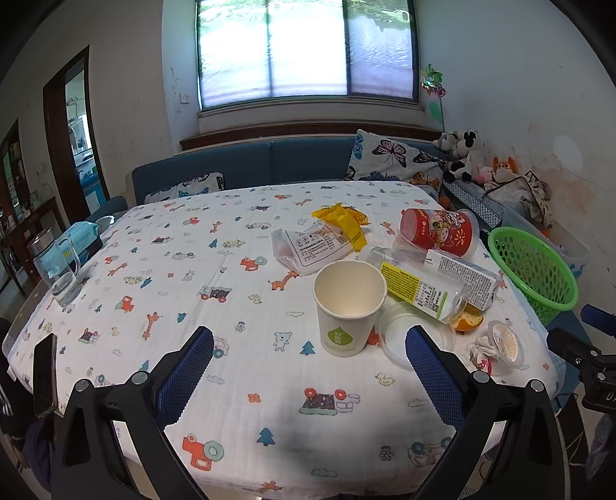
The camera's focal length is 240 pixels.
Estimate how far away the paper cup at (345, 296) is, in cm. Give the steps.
Physical span: about 9.7 cm
Edges: (324, 348), (361, 261)
Span in the image = sqrt((361 - 324)^2 + (348 - 261)^2) = 95 px
Distance from the camera = focal length * physical span / span in the image = 240 * 9.7 / 95 = 24.5 cm
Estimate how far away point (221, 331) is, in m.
0.268
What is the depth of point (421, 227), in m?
0.305
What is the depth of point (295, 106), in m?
1.695
